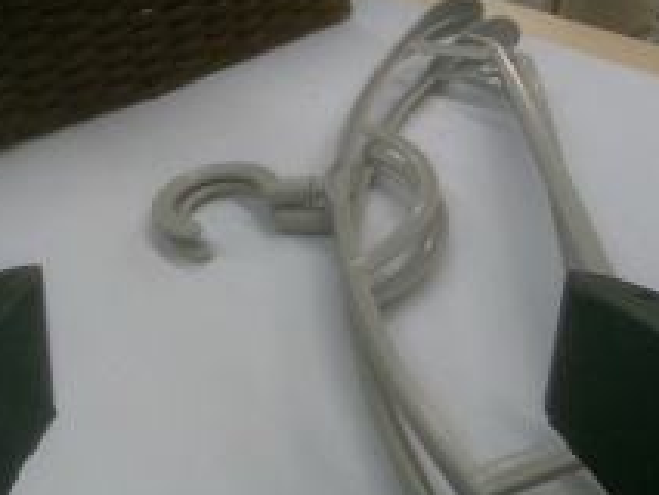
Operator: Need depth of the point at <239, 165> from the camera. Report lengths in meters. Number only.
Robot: 0.344
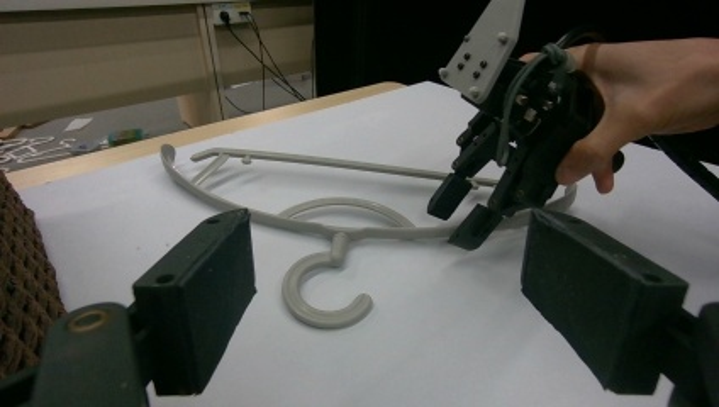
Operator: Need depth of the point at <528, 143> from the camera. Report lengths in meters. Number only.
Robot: 0.242
